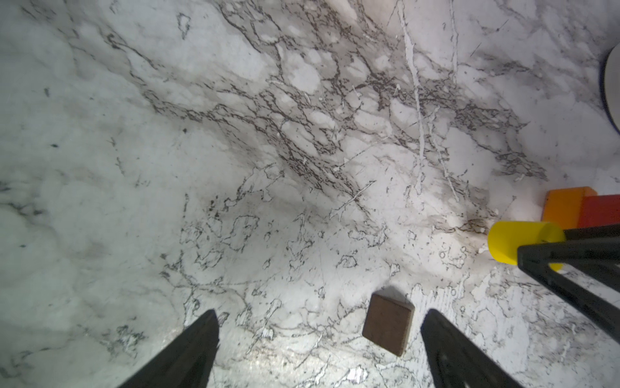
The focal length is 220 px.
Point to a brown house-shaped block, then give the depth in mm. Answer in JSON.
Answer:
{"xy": [387, 324], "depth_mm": 152}

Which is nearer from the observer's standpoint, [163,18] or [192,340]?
[192,340]

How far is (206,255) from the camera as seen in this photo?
5.38 inches

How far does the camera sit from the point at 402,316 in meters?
0.149

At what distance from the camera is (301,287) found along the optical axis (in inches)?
5.90

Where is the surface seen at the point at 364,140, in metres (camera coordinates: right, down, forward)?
(0.036, -0.043, 0.170)

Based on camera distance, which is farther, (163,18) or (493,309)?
(493,309)

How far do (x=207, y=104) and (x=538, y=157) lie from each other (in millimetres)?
303

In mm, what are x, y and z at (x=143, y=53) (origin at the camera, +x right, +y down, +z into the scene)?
(-110, -85, 135)

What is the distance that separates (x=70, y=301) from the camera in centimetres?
11.8

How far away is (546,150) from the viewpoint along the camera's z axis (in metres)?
0.220

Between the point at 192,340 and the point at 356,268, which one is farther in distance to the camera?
the point at 356,268

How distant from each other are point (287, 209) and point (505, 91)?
0.237 metres

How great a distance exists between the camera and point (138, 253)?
128 mm

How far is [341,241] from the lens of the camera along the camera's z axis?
6.28 inches

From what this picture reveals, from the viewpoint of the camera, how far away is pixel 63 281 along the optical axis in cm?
11.8

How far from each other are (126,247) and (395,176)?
7.33 inches

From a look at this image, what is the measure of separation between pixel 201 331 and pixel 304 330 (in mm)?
84
